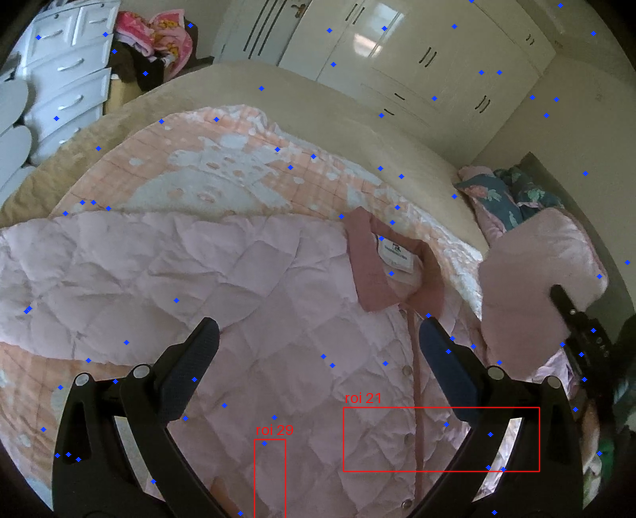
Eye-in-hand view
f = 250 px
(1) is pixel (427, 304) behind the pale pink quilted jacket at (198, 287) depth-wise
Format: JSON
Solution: {"result": true}
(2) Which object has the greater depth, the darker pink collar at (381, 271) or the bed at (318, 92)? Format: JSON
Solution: {"result": "bed"}
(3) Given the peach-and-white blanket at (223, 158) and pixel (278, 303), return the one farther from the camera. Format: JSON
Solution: {"result": "peach-and-white blanket at (223, 158)"}
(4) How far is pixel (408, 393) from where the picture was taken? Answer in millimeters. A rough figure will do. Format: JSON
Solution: {"result_mm": 284}
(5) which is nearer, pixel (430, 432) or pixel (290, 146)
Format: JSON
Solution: {"result": "pixel (430, 432)"}
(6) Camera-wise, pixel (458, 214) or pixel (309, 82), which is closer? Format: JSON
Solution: {"result": "pixel (458, 214)"}
